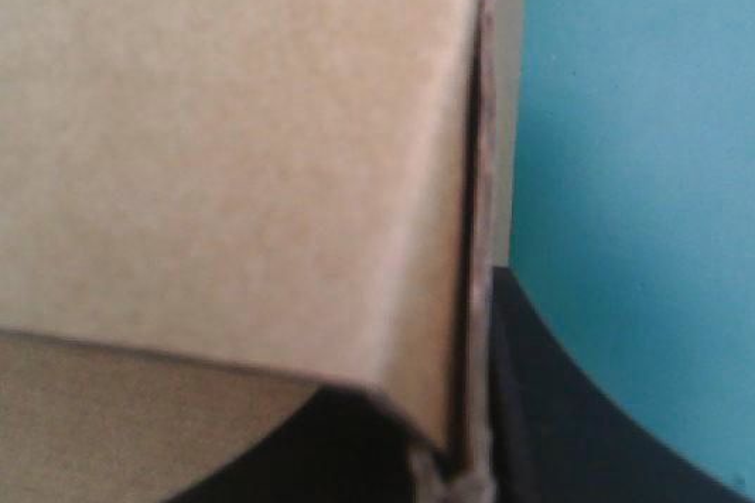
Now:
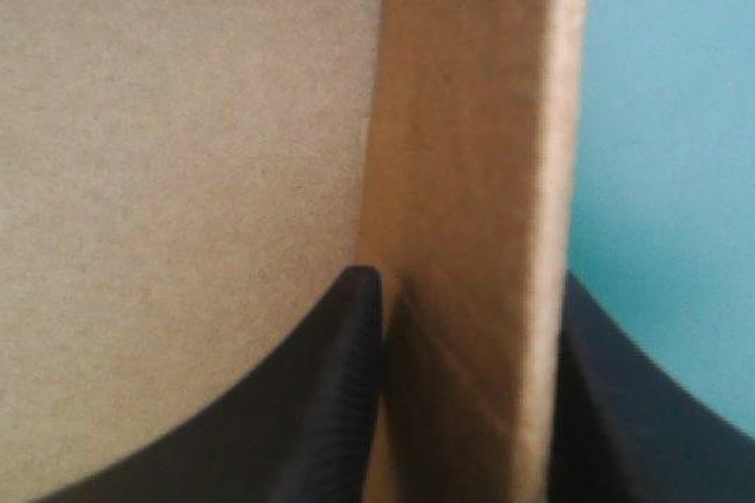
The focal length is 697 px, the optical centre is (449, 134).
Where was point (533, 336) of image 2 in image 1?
moved
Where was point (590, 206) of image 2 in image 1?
[728, 188]
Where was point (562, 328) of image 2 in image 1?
on the gripper
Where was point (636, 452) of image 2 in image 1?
on the gripper
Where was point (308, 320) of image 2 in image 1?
on the gripper
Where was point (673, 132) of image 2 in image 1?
out of view
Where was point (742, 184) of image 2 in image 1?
out of view
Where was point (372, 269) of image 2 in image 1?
moved
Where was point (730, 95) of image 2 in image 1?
out of view
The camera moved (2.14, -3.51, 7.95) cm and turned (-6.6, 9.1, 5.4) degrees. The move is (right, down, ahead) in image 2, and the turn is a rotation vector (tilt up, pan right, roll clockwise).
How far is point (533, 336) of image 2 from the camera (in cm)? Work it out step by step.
Same point in image 1: it moved, so can't triangulate
Depth by eye ~ 8.1 cm
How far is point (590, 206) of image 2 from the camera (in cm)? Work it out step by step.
Same point in image 1: (728, 188)
Lens distortion: small
With the camera's turn undone = (728, 188) rotated by (6.6, -9.1, -5.4) degrees = (606, 87)
Parallax in y = 87 - 206 = -119 px
Pixels from centre = 87 - 134 = -47 px
Depth = (focal length * move down - pixels from centre * move ahead) / parallax = (697 * (-3.51) - (-47) * 7.95) / (-119) = (-2446.47 - (-373.65)) / (-119) = -2072.82 / (-119) = 17.4 cm
